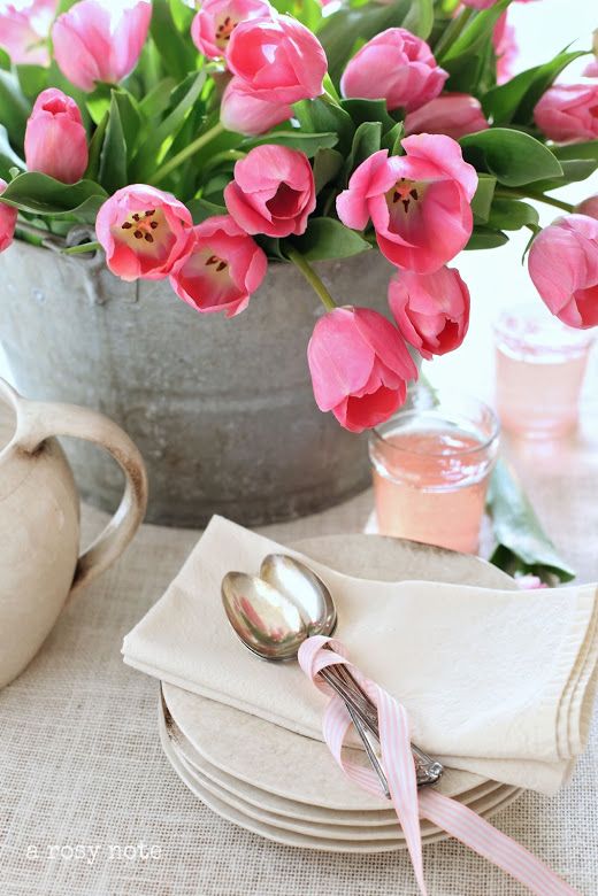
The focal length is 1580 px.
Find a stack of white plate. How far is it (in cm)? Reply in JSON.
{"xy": [297, 763], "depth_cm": 78.0}
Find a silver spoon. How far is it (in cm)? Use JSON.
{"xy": [324, 623], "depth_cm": 84.7}
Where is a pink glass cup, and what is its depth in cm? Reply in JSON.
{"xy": [435, 471], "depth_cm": 98.5}
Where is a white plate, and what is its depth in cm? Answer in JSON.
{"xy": [298, 836], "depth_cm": 77.0}
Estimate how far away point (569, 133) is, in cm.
92.2
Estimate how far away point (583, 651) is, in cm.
79.0
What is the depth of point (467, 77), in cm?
94.0
